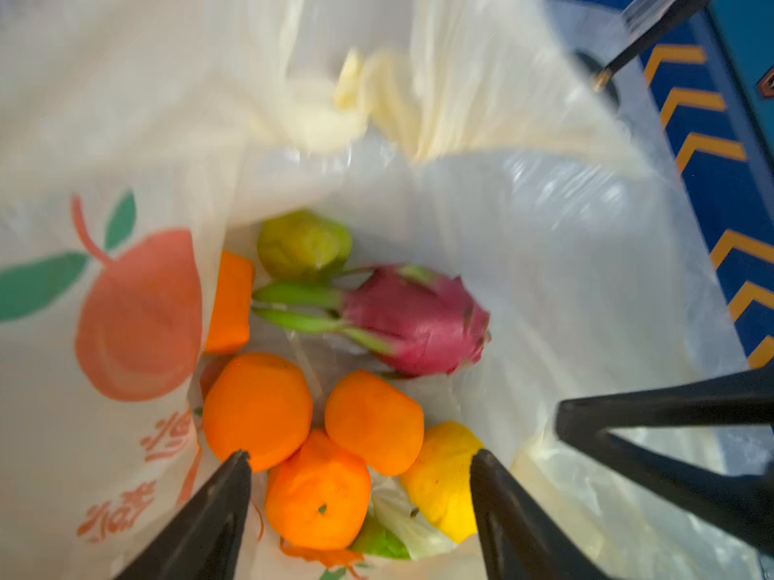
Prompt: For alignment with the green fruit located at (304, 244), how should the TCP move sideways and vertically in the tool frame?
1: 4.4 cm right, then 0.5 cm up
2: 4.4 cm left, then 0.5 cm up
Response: 2: 4.4 cm left, then 0.5 cm up

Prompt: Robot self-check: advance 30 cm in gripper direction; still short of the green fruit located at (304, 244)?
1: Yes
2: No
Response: 2: No

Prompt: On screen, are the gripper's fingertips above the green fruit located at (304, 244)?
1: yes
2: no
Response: 2: no

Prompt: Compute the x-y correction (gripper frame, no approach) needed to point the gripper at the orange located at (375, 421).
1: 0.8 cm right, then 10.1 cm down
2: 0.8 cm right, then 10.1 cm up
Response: 1: 0.8 cm right, then 10.1 cm down

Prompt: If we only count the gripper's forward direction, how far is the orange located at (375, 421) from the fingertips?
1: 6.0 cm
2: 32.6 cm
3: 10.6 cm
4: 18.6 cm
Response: 3: 10.6 cm

